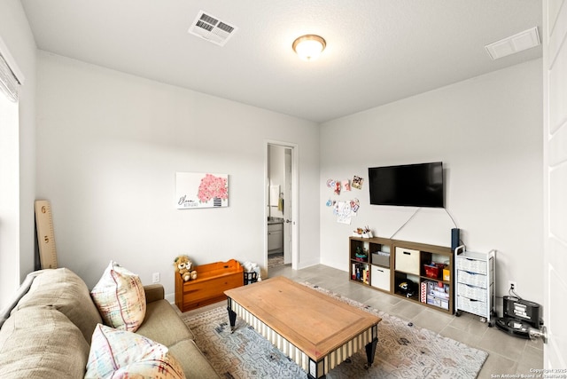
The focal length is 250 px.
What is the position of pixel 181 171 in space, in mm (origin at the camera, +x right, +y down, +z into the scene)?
(-1330, -230, 3223)

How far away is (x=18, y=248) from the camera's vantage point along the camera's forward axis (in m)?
1.78

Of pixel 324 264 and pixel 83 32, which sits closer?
pixel 83 32

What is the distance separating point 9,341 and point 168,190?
2333 millimetres

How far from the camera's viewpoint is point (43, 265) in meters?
2.28

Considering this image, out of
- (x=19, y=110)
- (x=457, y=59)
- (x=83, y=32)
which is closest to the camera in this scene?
(x=19, y=110)

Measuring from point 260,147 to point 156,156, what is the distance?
1.57 meters

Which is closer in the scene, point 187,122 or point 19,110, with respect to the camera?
point 19,110

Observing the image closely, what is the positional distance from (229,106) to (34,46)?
2055 millimetres

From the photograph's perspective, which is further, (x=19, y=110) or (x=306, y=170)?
(x=306, y=170)

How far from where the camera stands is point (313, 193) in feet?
15.7

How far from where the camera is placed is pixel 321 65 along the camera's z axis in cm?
270

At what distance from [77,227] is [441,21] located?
3.88 meters

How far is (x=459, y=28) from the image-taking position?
2076 mm

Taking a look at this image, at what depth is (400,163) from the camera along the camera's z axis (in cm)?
371

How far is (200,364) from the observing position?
57.4 inches

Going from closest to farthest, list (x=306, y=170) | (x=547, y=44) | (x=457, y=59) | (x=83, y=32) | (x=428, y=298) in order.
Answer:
(x=547, y=44) → (x=83, y=32) → (x=457, y=59) → (x=428, y=298) → (x=306, y=170)

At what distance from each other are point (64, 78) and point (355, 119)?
3927 mm

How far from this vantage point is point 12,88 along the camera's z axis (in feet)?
5.25

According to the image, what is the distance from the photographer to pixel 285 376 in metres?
1.90

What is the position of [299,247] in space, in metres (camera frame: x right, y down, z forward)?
(0.30, 1.06, 4.57)

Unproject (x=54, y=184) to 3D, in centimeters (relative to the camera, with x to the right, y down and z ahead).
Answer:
(-228, -5, 247)

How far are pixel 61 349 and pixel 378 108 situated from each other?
14.1ft
